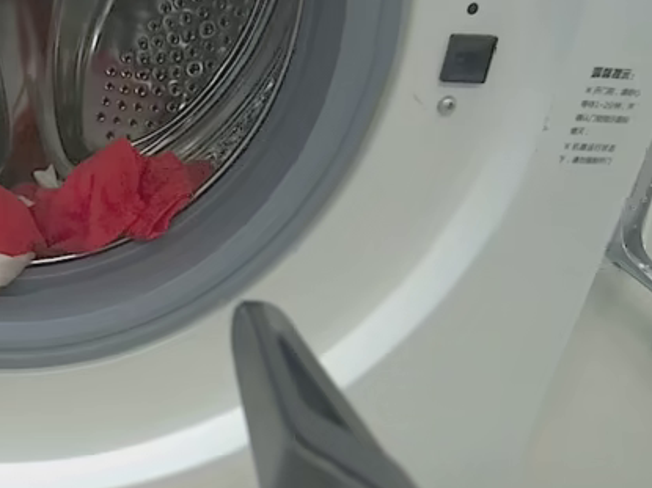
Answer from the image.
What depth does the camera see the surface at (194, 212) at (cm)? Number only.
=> 38.9
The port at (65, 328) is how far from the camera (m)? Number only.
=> 0.349
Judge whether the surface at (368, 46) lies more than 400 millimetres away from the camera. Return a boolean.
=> false
